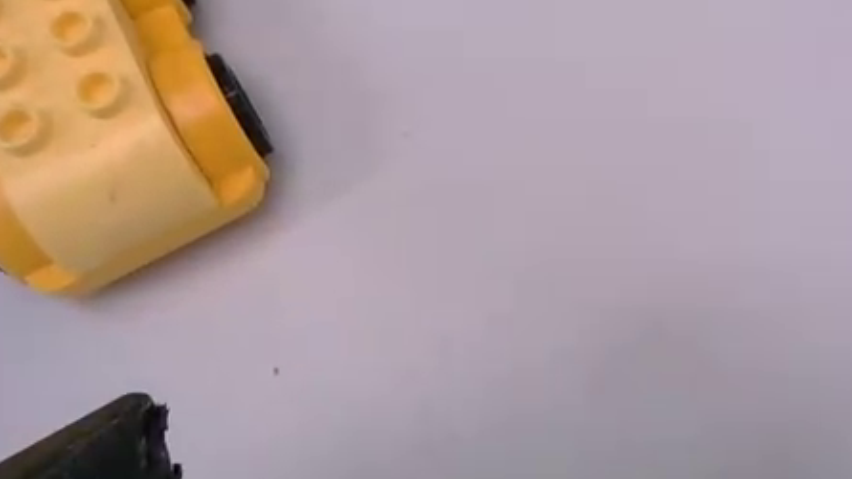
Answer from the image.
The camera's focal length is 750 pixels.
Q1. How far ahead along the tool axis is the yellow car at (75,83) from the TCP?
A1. I'd say 6.7 centimeters.

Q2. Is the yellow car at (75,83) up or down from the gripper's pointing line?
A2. You'd move up.

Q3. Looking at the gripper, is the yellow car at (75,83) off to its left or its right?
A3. Left for the yellow car at (75,83).

